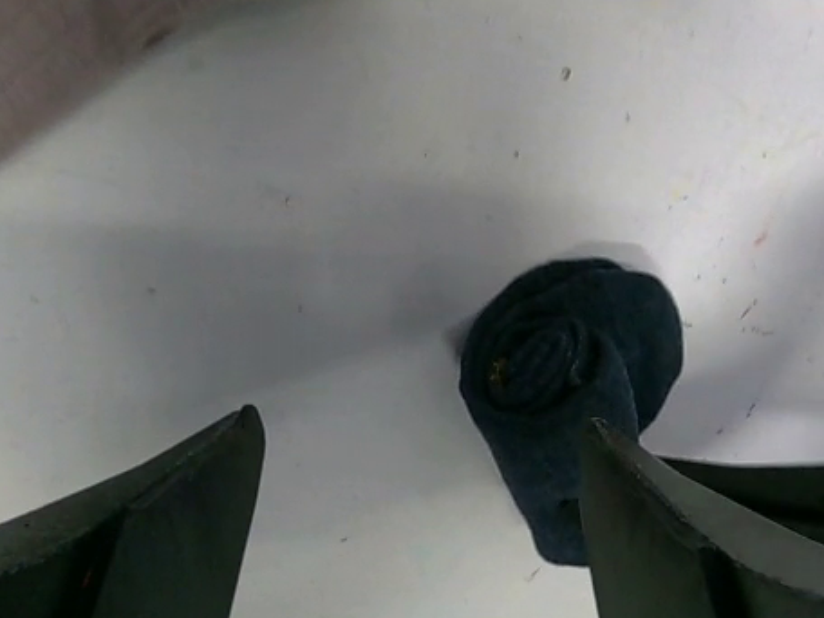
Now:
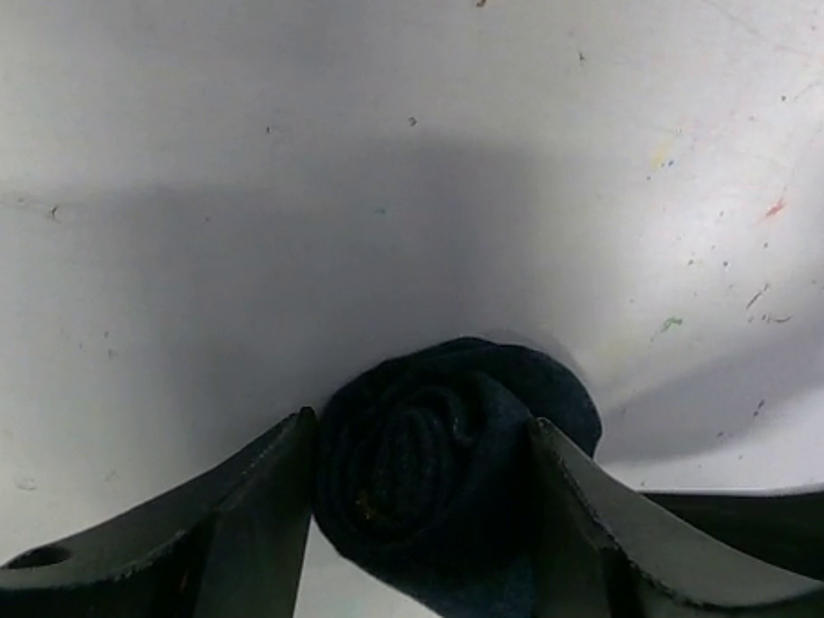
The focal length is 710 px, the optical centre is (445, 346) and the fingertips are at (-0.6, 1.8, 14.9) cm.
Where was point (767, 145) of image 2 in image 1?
[753, 189]
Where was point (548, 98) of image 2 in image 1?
[604, 145]
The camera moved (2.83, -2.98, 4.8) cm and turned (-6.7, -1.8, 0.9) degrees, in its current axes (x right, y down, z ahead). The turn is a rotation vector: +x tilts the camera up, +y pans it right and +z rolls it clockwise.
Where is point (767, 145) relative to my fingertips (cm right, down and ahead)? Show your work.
In image 1: (753, 189)
Lens distortion: small
With the camera's turn undone = (753, 189) rotated by (6.7, 1.8, -0.9) degrees = (788, 91)
Disparity in y = 91 − 145 = -54 px
Pixels from centre = 91 − 346 = -255 px
Depth = (focal length × move down − pixels from centre × move ahead) ÷ disparity = (710 × (-2.98) − (-255) × 4.8) ÷ (-54) = (-2115.8 − (-1224)) ÷ (-54) = -891.8 ÷ (-54) = 16.5 cm
Right of the camera = (x − centre x) × depth ÷ focal length = (767 − 445) × 16.5 ÷ 710 = 7.5 cm
Down from the camera = (y − centre y) × depth ÷ focal length = (145 − 346) × 16.5 ÷ 710 = -4.7 cm
Offset = (right, down, depth) − fingertips = (7.5, -4.7, 16.5) − (-0.6, 1.8, 14.9) = (8.1, -6.5, 1.6) cm
Is that point where the fingertips would close? no
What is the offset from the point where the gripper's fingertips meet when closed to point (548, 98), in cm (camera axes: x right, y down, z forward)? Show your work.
In image 1: (604, 145)
Lens distortion: small
With the camera's turn undone = (604, 145) rotated by (6.7, 1.8, -0.9) degrees = (631, 47)
Disparity in x = 631 − 548 = 83 px
Pixels from centre = 631 − 445 = 186 px
Depth = (focal length × move right − pixels from centre × move ahead) ÷ disparity = (710 × 2.83 − 186 × 4.8) ÷ 83 = (2009.3 − 892.8) ÷ 83 = 1116.5 ÷ 83 = 13.5 cm
Right of the camera = (x − centre x) × depth ÷ focal length = (548 − 445) × 13.5 ÷ 710 = 2.0 cm
Down from the camera = (y − centre y) × depth ÷ focal length = (98 − 346) × 13.5 ÷ 710 = -4.7 cm
Offset = (right, down, depth) − fingertips = (2.0, -4.7, 13.5) − (-0.6, 1.8, 14.9) = (2.6, -6.5, -1.4) cm
Is that point where the fingertips would close? no
